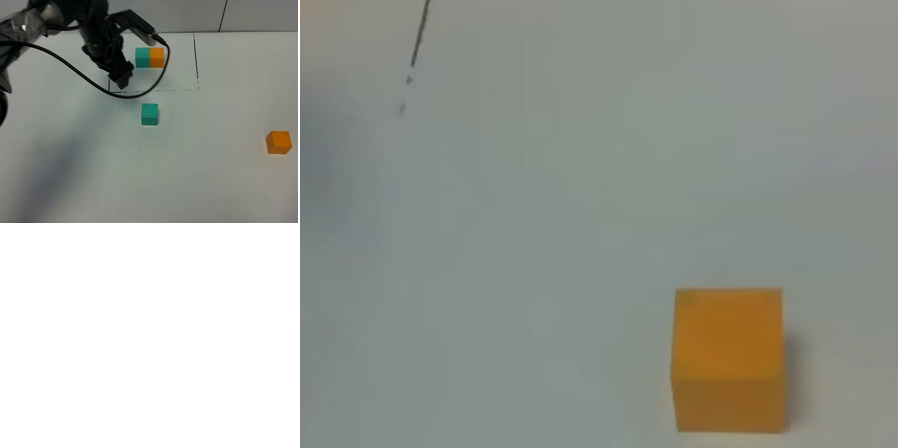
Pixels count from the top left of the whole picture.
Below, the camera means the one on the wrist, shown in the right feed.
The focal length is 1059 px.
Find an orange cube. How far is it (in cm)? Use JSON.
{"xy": [727, 356], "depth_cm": 37.8}
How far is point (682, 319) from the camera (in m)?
0.391
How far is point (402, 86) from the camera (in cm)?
55.5
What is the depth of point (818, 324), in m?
0.424
